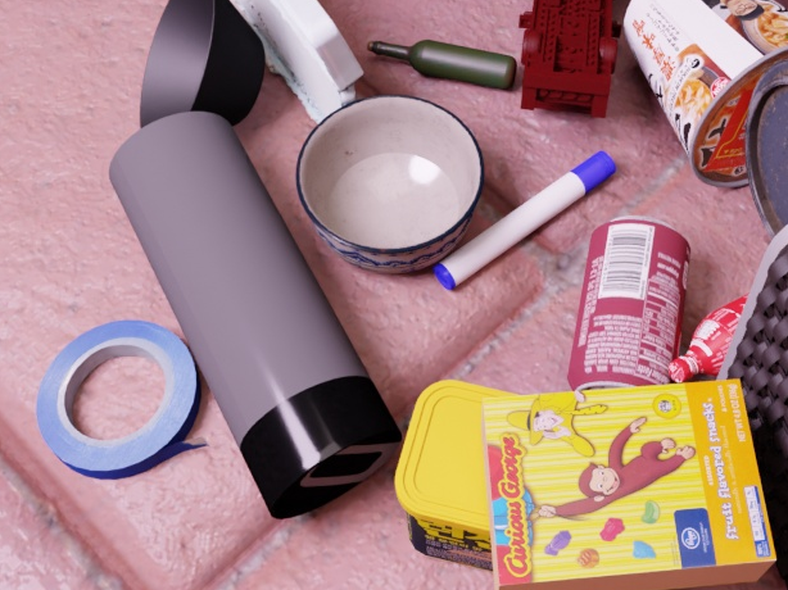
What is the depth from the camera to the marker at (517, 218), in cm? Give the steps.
Edges: (439, 281), (612, 158)
Real size parallel to the image plane: about 13.9 cm
Size in pixels = sqrt((612 - 439)^2 + (281 - 158)^2) = 212 px
Focal length: about 1180 px
Depth = focal length * real size / size in pixels = 1180 * 13.9 / 212 = 77.4 cm
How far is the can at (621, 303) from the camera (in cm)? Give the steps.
Edges: (645, 218), (620, 386)
Real size parallel to the image plane: about 10.3 cm
Size in pixels = sqrt((645 - 620)^2 + (386 - 218)^2) = 170 px
Depth = focal length * real size / size in pixels = 1180 * 10.3 / 170 = 71.5 cm
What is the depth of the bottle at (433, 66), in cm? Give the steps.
Edges: (368, 47), (516, 74)
Real size parallel to the image plane: about 10.6 cm
Size in pixels = sqrt((516 - 368)^2 + (74 - 47)^2) = 150 px
Depth = focal length * real size / size in pixels = 1180 * 10.6 / 150 = 83.4 cm
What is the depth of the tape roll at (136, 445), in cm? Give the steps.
Edges: (36, 399), (201, 399)
Real size parallel to the image plane: about 9.7 cm
Size in pixels = 201 - 36 = 165 px
Depth = focal length * real size / size in pixels = 1180 * 9.7 / 165 = 69.4 cm
